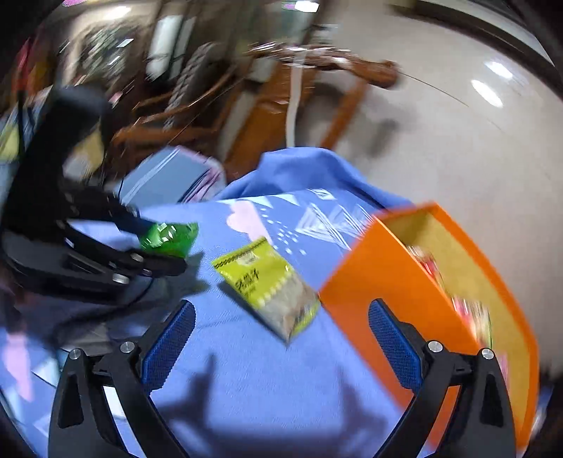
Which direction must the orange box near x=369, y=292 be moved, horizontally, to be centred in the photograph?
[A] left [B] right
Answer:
A
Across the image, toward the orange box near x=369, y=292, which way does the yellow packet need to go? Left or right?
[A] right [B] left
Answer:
A
